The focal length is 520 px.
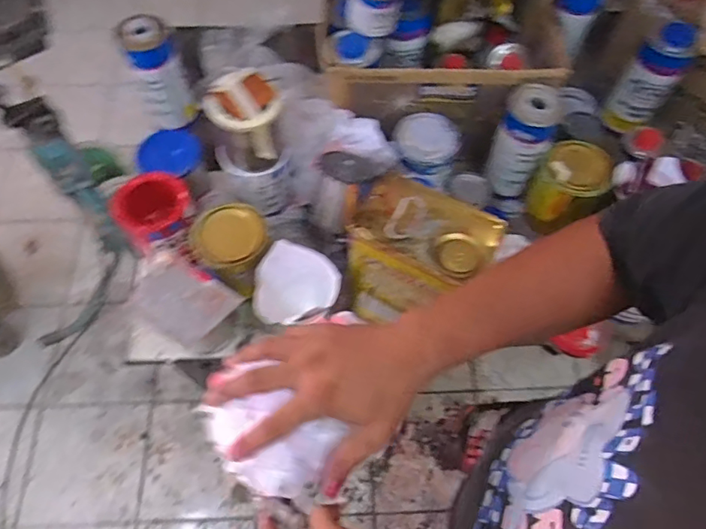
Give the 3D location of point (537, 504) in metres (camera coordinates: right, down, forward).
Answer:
(0.129, 0.168, 0.363)

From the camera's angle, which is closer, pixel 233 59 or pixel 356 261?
pixel 356 261

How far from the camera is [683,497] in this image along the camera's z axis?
0.900 feet

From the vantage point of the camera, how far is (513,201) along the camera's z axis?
941 millimetres

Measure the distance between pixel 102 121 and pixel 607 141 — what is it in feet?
5.754

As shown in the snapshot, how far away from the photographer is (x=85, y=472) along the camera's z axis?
140.4cm

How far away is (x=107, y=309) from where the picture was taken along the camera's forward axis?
159.9 cm

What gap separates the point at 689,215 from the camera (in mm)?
364

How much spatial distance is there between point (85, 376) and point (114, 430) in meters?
0.186

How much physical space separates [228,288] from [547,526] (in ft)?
1.662

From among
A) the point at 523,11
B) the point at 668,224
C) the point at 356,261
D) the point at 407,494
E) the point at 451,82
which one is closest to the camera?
the point at 668,224

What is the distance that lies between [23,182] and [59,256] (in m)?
0.624

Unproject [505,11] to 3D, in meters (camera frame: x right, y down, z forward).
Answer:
(0.272, -0.450, 0.925)

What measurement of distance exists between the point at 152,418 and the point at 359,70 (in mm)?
1149

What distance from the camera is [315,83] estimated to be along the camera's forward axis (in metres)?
0.976

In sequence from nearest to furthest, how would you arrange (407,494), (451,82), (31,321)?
(451,82) → (407,494) → (31,321)

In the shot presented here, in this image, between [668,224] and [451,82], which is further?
[451,82]

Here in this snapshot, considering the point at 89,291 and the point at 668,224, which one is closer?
the point at 668,224

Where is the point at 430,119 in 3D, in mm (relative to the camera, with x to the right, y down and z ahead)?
(126, -235, 845)

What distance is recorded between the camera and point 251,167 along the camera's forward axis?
0.789 meters

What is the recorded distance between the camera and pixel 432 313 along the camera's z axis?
1.407ft

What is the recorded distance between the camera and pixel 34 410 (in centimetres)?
147.1

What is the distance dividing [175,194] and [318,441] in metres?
0.505
